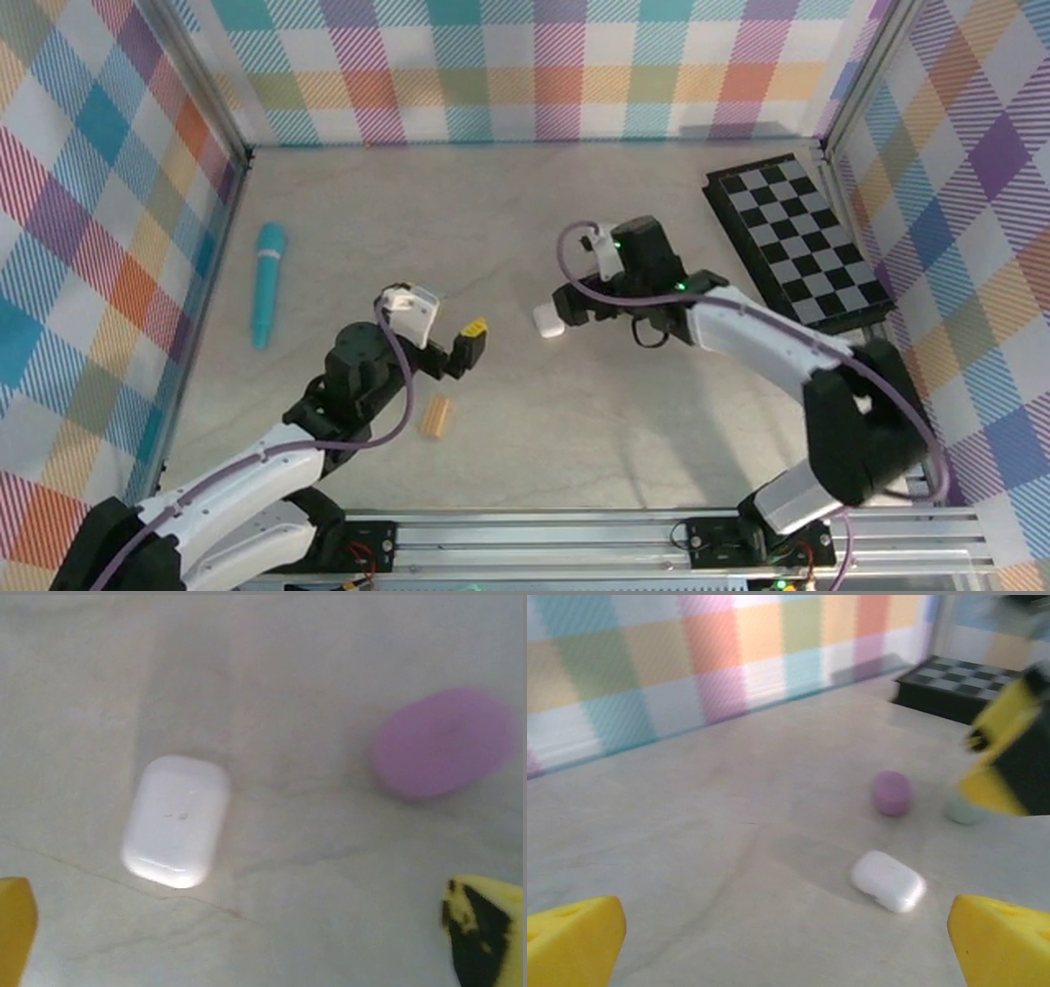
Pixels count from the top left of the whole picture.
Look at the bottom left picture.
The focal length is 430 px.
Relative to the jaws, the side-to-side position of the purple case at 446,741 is 0.088 meters right.
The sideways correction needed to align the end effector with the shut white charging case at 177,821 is 0.027 meters left.
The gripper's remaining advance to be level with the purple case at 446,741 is 0.093 meters.
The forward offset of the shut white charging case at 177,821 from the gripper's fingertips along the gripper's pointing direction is 0.094 meters.
